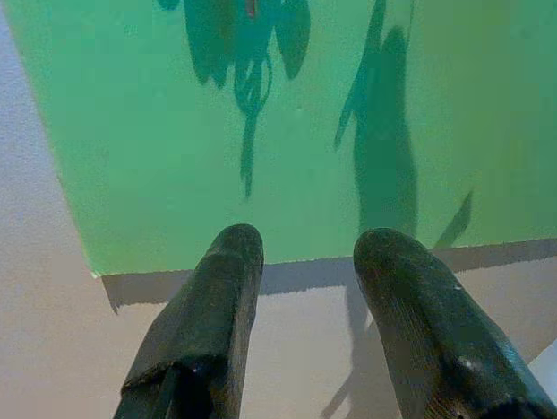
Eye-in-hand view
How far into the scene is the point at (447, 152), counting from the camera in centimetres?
I'd say 26.3 centimeters.

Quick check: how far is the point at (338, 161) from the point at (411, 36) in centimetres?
Somewhere around 8.5 centimeters.

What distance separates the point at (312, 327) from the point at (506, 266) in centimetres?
approx 23.1 centimeters

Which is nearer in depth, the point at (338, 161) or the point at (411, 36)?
The point at (411, 36) is the nearer one.

